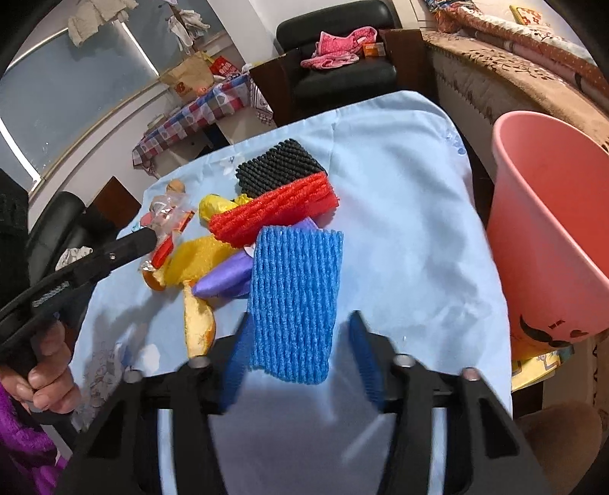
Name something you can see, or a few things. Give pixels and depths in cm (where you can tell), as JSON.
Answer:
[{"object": "pink bucket", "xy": [552, 228]}, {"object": "yellow bag", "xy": [217, 205], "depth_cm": 19.9}, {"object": "blue foam net", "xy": [295, 300]}, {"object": "wrapper", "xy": [168, 213], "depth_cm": 15.6}]

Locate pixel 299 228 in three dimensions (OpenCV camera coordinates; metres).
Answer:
(-0.002, -0.018, 0.142)

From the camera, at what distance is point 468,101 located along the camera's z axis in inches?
20.86

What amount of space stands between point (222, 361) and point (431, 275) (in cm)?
11.9

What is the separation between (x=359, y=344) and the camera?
0.099 meters

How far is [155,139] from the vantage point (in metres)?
1.378

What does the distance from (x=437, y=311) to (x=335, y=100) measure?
1.218m

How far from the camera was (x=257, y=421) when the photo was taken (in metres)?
0.114

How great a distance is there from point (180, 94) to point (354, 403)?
2066 millimetres

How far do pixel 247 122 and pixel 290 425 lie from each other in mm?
1562

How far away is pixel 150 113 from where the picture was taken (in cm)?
153.8

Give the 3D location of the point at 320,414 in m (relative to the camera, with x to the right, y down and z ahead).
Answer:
(0.009, 0.083, 0.106)

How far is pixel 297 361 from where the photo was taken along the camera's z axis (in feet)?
0.400

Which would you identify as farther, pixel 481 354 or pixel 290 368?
pixel 290 368

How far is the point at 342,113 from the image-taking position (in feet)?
0.807

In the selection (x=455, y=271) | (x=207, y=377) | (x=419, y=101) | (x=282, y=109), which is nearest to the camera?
(x=207, y=377)

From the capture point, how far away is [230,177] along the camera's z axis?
29.2 centimetres

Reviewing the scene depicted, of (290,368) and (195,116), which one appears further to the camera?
(195,116)
